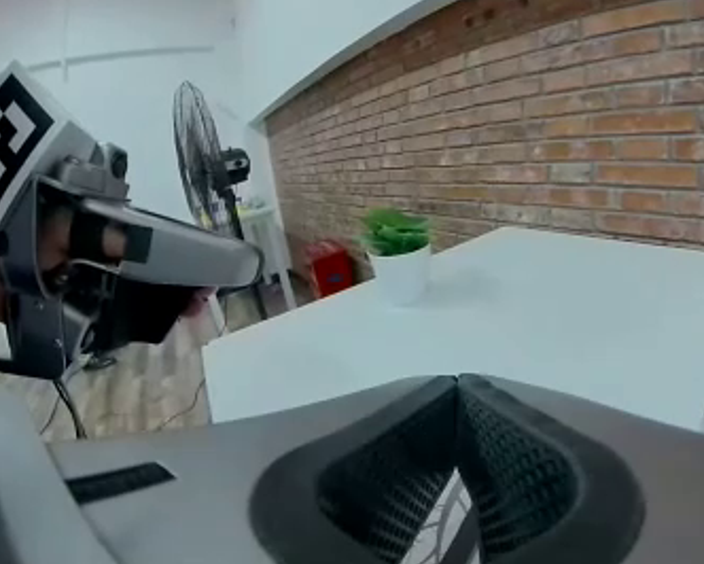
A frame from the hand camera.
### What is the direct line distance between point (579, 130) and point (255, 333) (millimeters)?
798 millimeters

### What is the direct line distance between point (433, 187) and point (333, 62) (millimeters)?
736 millimeters

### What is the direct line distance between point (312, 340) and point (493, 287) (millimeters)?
313 millimeters

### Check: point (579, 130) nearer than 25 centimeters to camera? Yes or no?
no

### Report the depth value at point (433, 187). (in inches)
42 inches

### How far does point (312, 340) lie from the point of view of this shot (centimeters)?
52 centimeters

